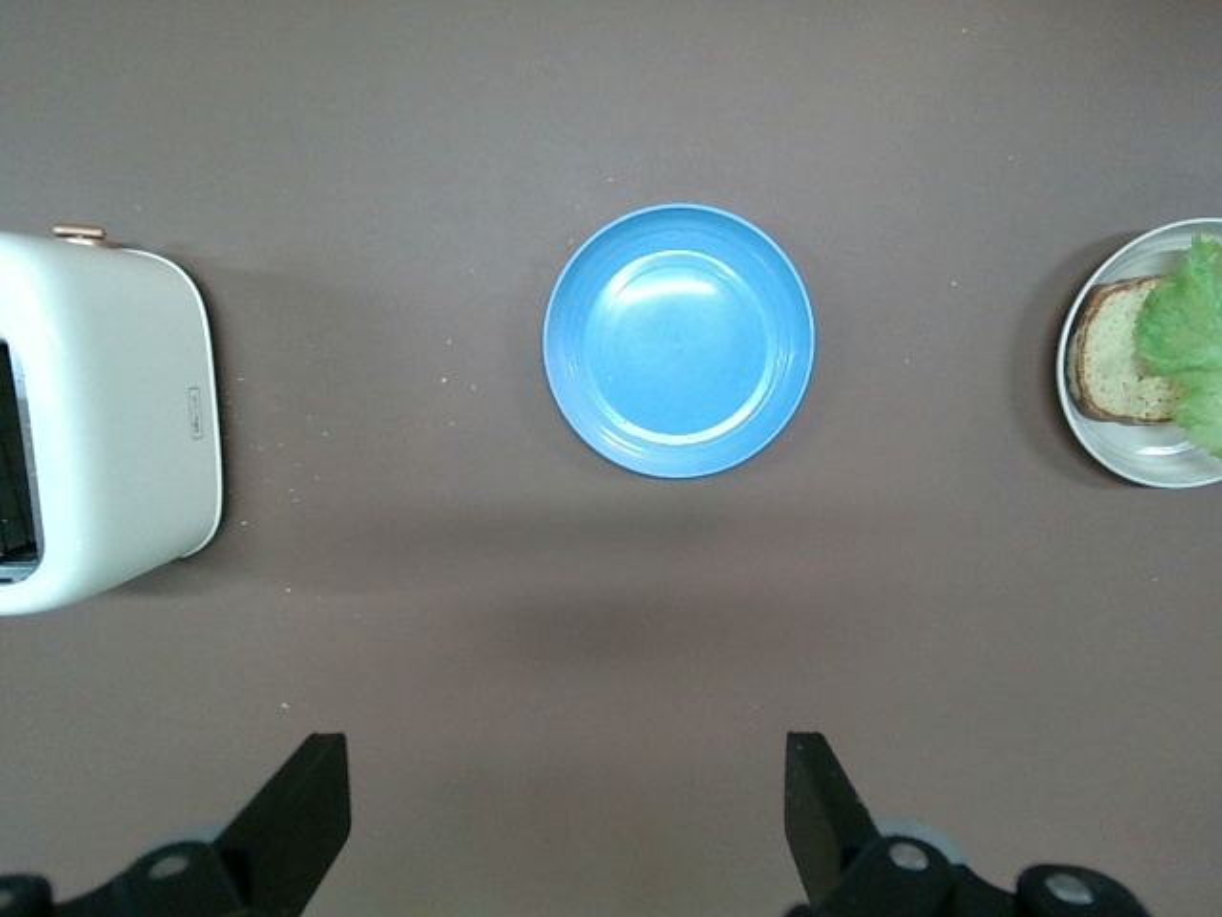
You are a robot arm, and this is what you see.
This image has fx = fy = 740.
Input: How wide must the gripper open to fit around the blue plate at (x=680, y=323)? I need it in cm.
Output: 19.9
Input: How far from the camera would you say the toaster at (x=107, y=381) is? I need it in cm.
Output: 44.1
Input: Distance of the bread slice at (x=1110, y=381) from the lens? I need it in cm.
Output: 55.3
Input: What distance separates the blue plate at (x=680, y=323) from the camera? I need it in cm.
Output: 55.8
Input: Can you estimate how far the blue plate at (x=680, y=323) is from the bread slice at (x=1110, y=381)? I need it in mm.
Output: 327
